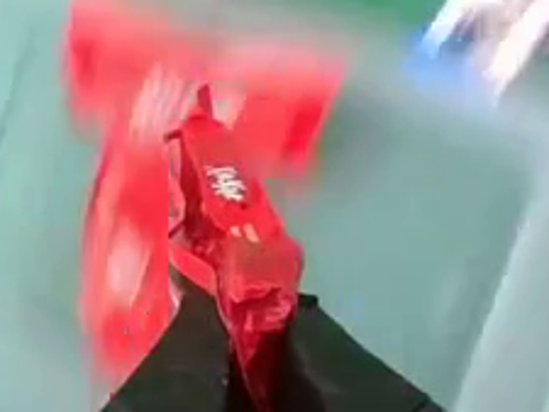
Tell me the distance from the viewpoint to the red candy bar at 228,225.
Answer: 4.5 in.
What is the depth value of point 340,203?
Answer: 10.1 in.
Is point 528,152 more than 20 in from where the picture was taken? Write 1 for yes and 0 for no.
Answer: 0
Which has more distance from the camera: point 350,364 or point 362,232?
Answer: Point 362,232.
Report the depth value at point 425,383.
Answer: 10.2 in.
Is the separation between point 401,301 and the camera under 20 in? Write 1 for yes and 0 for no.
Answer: 1
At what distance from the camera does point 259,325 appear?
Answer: 3.8 in.
